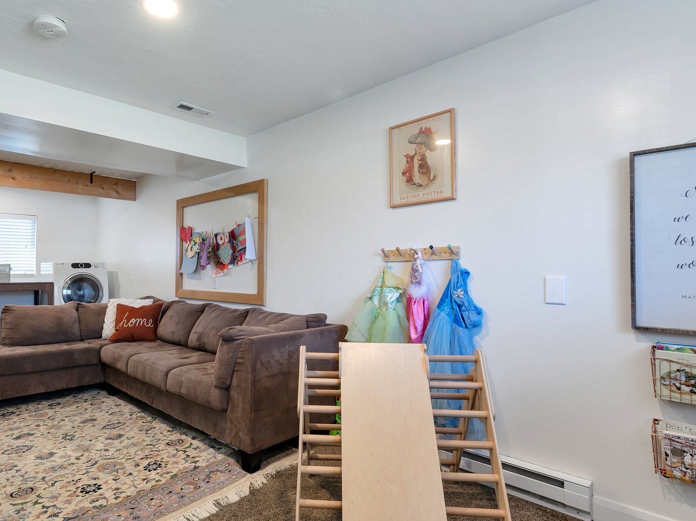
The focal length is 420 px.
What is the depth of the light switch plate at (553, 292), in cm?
213.7
